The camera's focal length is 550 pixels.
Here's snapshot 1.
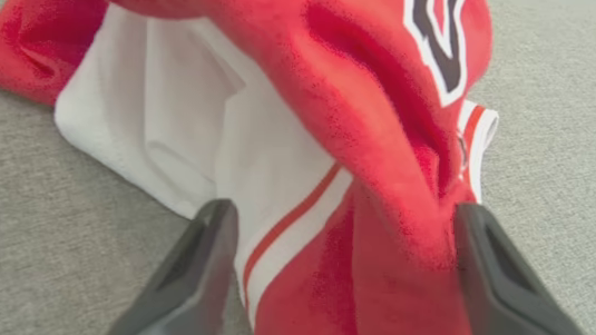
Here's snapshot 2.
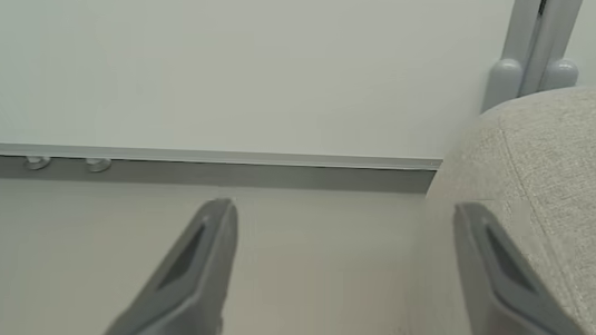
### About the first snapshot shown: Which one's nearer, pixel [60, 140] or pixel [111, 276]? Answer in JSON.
{"result": "pixel [111, 276]"}

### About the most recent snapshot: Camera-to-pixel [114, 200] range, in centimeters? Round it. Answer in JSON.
{"result_cm": 88}

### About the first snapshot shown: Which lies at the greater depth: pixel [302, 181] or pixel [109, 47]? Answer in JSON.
{"result": "pixel [109, 47]"}

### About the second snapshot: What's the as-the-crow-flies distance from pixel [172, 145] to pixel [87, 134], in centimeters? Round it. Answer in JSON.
{"result_cm": 12}

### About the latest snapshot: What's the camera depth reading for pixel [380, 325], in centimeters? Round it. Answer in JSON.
{"result_cm": 67}

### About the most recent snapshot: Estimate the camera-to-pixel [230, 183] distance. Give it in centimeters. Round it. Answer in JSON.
{"result_cm": 91}

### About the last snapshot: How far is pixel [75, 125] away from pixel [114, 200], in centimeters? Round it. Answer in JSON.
{"result_cm": 13}

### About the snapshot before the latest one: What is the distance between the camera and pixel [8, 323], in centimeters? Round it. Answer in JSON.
{"result_cm": 15}

